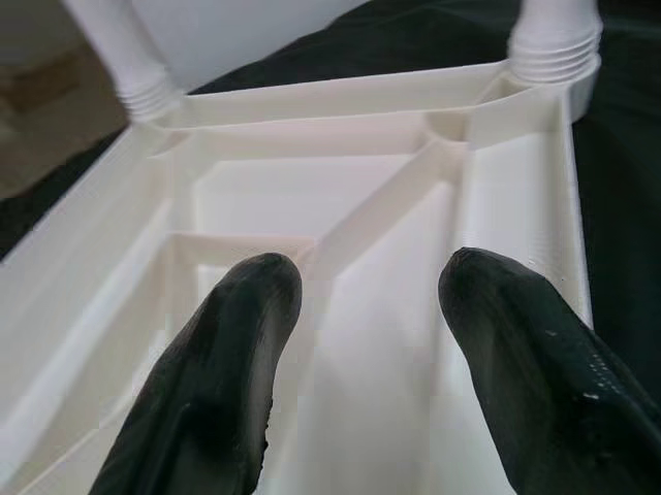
How far from the camera would you say pixel (122,261) is?
Answer:
272 millimeters
camera distance: pixel (522,156) less than pixel (233,351)? Reply YES or NO.
Answer:
NO
Estimate the true distance between pixel (233,351) and pixel (512,70).
Answer:
241 millimeters
Estimate depth: pixel (117,249).
Answer:
273 millimeters
Would you say pixel (23,392) sits under 120 millimeters away from the camera? Reply YES or NO.
Answer:
NO
Along the viewing direction, how far away is pixel (556,104)?
Answer:
226 millimeters
